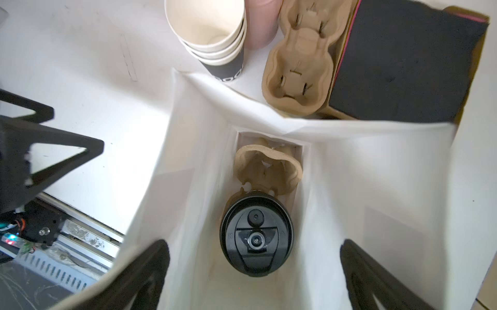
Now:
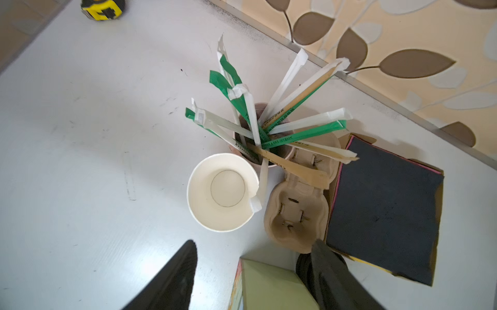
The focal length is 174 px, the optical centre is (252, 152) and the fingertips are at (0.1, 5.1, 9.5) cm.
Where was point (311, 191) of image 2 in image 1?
[314, 48]
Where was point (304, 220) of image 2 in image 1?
[306, 90]
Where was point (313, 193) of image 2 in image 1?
[315, 52]
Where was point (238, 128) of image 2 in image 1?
out of view
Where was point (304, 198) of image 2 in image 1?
[306, 62]
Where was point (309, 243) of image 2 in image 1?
[309, 104]
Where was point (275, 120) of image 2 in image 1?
out of view
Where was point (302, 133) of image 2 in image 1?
out of view
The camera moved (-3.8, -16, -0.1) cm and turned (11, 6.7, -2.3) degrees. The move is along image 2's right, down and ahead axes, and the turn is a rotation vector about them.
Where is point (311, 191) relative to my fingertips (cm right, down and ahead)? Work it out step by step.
In image 1: (314, 48)
Lens distortion: small, but non-square pixels can throw off triangulation
Estimated depth ≈ 31.3 cm
Right of the camera ≈ 10.7 cm
Down from the camera ≈ 6.6 cm
Offset = (right, down, depth) - fingertips = (10.7, 6.6, 31.3) - (0.1, 5.1, 9.5) = (10.6, 1.5, 21.8) cm
Is that point where the fingertips would close? no
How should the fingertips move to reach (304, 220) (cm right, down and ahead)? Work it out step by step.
In image 1: (306, 90)
Lens distortion: small, but non-square pixels can throw off triangulation
Estimated depth ≈ 33.2 cm
Right of the camera ≈ 10.0 cm
Down from the camera ≈ 12.1 cm
Offset = (right, down, depth) - fingertips = (10.0, 12.1, 33.2) - (0.1, 5.1, 9.5) = (9.9, 7.0, 23.7) cm
Is that point where the fingertips would close? no
